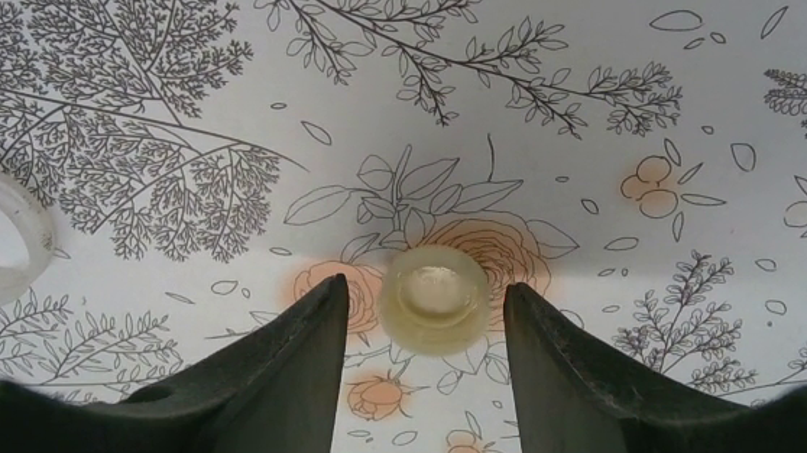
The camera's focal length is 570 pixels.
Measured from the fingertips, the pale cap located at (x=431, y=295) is 0.3 inches away.
